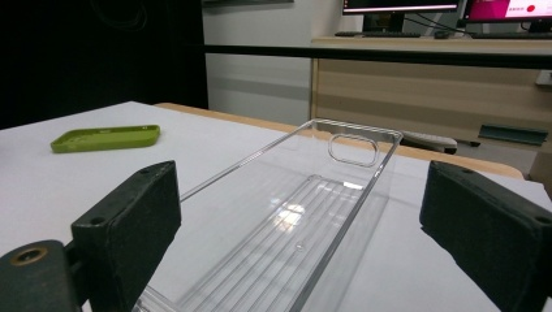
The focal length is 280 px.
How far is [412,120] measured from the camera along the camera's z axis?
53.36 inches

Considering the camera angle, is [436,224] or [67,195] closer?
[436,224]

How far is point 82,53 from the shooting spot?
51.31 inches

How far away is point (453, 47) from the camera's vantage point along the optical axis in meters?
1.15

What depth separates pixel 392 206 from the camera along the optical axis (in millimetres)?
290

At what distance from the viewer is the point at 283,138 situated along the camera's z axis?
10.73 inches

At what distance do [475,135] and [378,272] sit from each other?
1317mm

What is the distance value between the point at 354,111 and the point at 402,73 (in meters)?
0.29

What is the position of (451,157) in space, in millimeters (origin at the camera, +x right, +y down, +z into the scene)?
(273, 4, 436)

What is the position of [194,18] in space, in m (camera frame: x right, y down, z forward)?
(-0.433, -0.733, 1.510)

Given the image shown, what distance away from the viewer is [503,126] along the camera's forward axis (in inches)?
46.04

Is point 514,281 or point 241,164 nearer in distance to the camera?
point 514,281

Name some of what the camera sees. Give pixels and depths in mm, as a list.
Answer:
- tray (287, 228): 258 mm
- case (106, 138): 472 mm

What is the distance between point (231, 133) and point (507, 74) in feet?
3.89

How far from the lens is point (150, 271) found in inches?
3.03

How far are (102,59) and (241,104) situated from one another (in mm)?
782

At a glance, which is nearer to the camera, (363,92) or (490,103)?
(490,103)

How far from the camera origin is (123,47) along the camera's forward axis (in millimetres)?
1429
